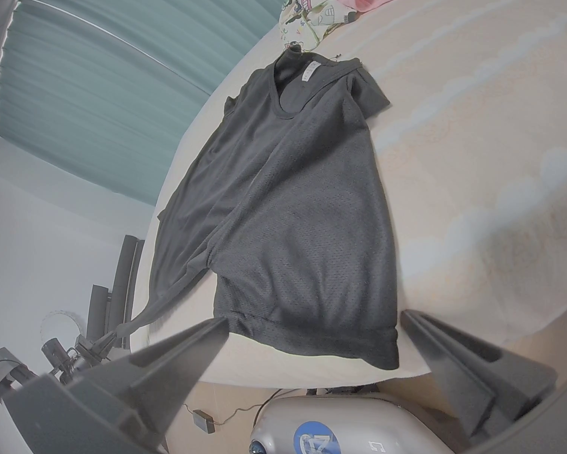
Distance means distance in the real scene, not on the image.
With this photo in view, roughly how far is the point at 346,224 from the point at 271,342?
0.277 ft

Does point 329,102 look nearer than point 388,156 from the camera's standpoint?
No

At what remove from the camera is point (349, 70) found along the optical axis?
0.139 meters

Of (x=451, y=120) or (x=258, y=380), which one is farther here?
(x=258, y=380)

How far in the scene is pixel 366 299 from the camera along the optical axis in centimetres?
8.2

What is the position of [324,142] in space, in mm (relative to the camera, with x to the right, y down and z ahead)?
(28, -60, 128)

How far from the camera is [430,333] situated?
5.7 centimetres

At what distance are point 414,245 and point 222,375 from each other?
0.202m

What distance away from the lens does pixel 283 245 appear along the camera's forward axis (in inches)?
4.94

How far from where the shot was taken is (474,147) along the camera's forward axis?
64mm

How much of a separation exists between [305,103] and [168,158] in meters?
2.174

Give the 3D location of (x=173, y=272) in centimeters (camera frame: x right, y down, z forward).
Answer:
(-18.2, 7.5, 29.8)

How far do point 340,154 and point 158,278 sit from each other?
1.392 feet

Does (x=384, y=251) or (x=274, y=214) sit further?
(x=274, y=214)

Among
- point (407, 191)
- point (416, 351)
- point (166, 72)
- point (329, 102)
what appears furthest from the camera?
point (166, 72)

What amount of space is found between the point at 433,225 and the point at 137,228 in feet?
8.843

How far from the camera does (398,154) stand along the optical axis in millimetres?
97

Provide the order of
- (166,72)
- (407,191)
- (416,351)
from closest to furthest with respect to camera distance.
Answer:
(416,351), (407,191), (166,72)

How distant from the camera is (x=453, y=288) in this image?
62 mm

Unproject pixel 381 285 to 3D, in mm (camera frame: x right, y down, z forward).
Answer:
(44, 27, 79)

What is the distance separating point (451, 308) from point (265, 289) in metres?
0.104

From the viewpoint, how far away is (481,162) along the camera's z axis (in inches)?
2.40

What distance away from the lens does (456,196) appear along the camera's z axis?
68 millimetres
